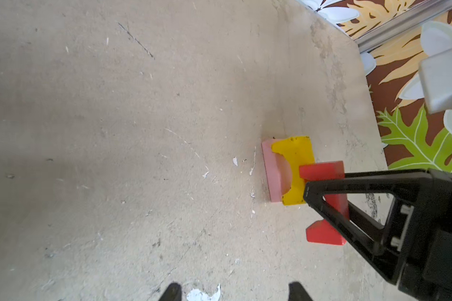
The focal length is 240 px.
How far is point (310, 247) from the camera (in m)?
0.282
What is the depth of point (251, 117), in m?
0.252
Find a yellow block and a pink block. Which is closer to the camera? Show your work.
Yellow block: pixel (295, 148), depth ≈ 22.0 cm
Pink block: pixel (278, 170), depth ≈ 24.2 cm
Comparison: 22.0 < 24.2
Answer: yellow block
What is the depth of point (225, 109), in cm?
22.8
